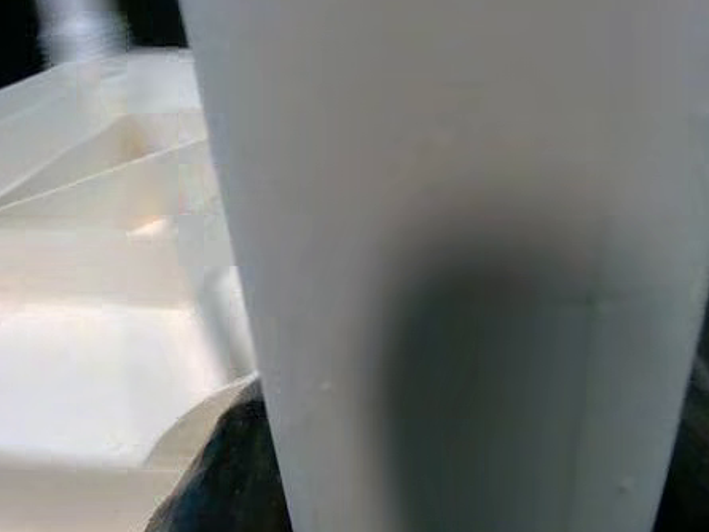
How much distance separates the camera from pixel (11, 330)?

22.3 cm

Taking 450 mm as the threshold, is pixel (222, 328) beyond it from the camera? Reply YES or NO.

NO

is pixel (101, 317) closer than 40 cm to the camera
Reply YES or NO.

YES

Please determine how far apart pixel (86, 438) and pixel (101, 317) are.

6.1 cm

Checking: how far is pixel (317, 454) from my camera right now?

5.4 cm

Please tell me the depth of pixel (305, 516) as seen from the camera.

5.8 cm

